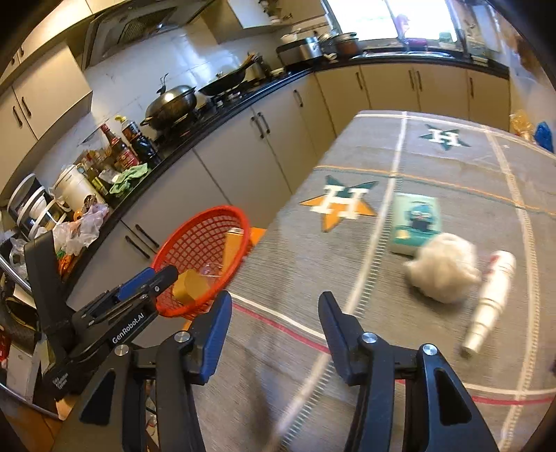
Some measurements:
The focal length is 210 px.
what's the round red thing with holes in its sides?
A plastic basket
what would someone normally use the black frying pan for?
It's used for frying or sautéing food on a stove.
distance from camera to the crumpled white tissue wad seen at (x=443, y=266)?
Close to 117mm.
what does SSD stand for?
Solid-state drive
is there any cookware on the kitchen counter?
Yes, there are pots and pans on the counter.
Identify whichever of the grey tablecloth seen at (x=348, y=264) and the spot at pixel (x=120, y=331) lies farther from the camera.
Farther: the grey tablecloth seen at (x=348, y=264)
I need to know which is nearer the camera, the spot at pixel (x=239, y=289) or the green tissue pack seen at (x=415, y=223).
The green tissue pack seen at (x=415, y=223), I think.
